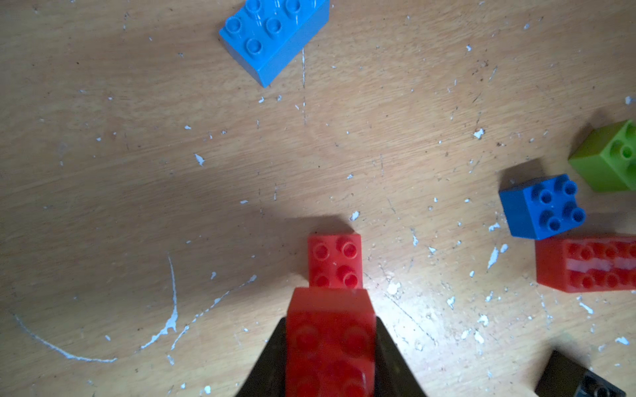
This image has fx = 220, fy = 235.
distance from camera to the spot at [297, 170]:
15 centimetres.
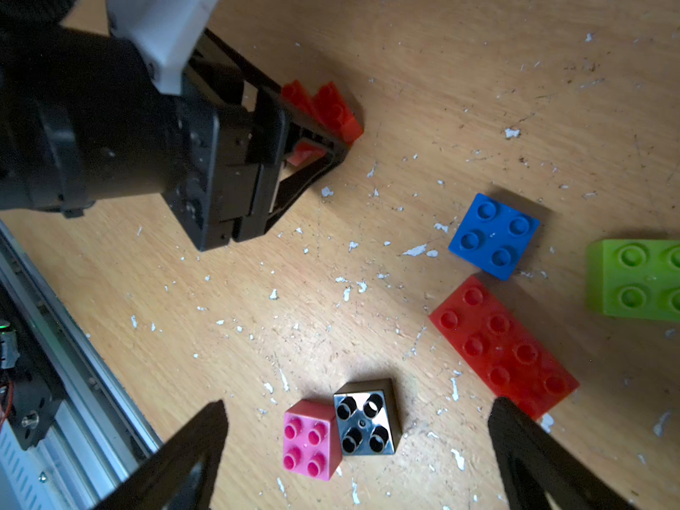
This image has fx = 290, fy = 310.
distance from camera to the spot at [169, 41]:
10 centimetres.
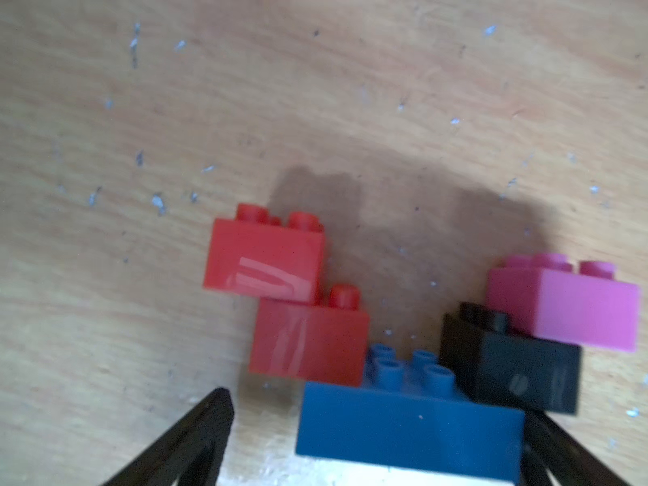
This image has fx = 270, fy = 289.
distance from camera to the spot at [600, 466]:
5 centimetres.
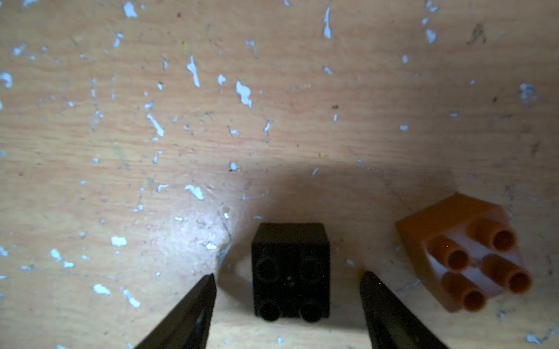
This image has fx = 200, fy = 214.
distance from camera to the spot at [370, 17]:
8 centimetres.
